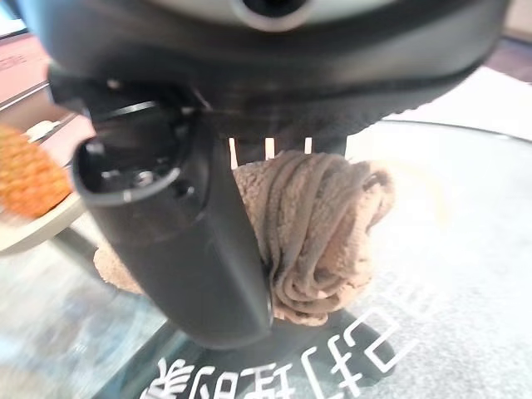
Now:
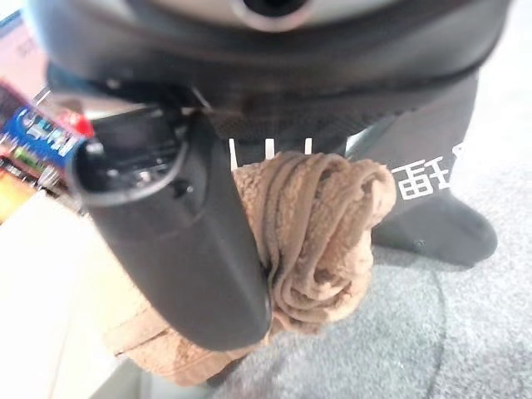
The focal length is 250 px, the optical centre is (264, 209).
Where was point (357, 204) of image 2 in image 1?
moved
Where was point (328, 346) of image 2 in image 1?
out of view
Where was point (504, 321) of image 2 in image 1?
out of view
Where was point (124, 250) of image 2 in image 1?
on the gripper
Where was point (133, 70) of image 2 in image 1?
on the gripper
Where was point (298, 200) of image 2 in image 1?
moved
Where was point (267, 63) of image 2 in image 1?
on the gripper
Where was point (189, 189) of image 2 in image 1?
moved
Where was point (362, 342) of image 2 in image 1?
out of view
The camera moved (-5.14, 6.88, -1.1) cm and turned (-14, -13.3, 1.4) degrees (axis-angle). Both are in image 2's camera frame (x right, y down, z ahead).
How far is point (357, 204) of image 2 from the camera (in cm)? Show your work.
Same point in image 1: it moved, so can't triangulate
Depth ≈ 7.1 cm
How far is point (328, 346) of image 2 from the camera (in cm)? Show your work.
Same point in image 1: out of view, so can't triangulate
Depth ≈ 45.6 cm
